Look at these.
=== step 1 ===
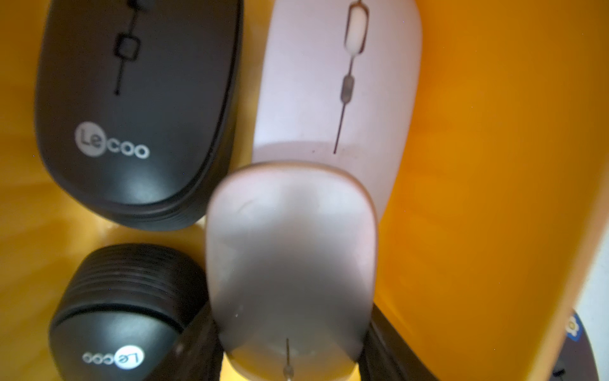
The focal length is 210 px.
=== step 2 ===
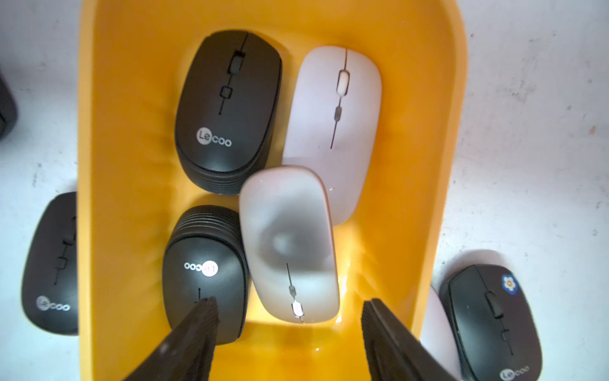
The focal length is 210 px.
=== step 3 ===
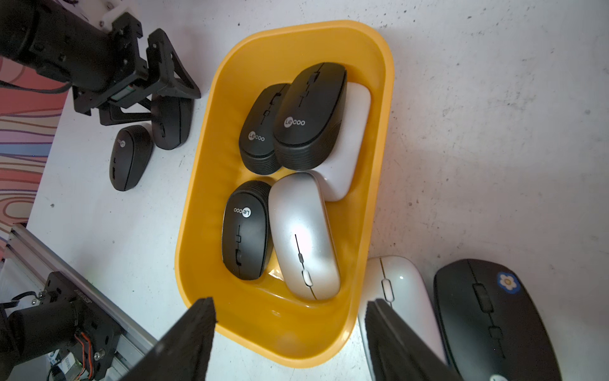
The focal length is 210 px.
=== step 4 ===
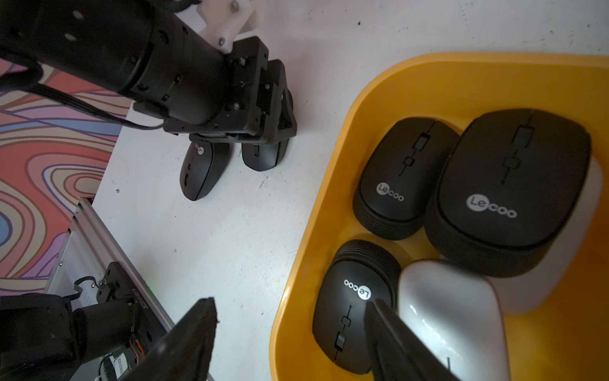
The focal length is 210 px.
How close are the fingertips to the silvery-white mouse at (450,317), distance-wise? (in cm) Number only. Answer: 11
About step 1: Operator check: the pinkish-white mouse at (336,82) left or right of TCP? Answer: right
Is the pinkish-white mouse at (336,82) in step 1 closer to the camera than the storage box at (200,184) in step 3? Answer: yes
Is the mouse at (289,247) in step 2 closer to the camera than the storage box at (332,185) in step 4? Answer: yes
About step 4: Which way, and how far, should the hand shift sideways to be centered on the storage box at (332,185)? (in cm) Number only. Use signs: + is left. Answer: -3
